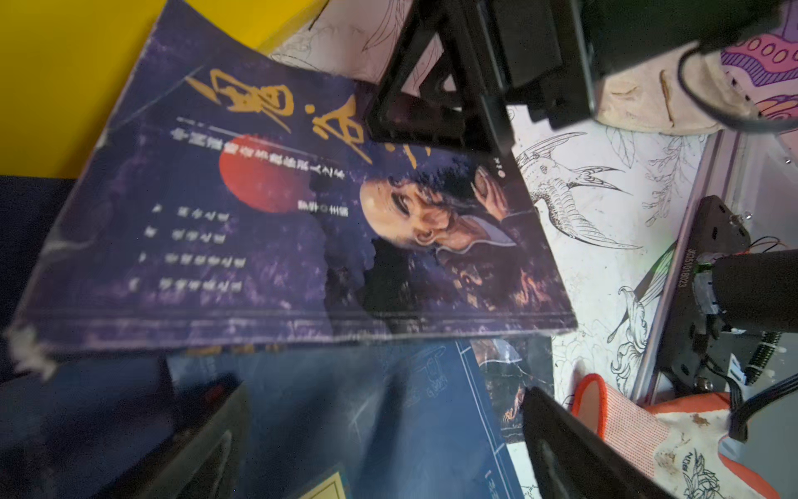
From the wrist camera view, how far is the dark portrait book @ (245, 227) from the fingertips, in centimetres?

8.0 centimetres

